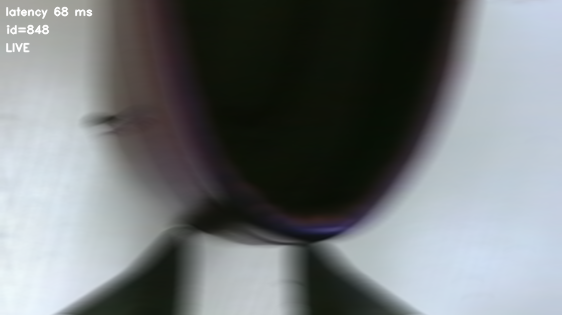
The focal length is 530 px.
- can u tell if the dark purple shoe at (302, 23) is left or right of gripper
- right
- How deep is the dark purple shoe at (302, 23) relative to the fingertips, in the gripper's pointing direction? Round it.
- 2 inches
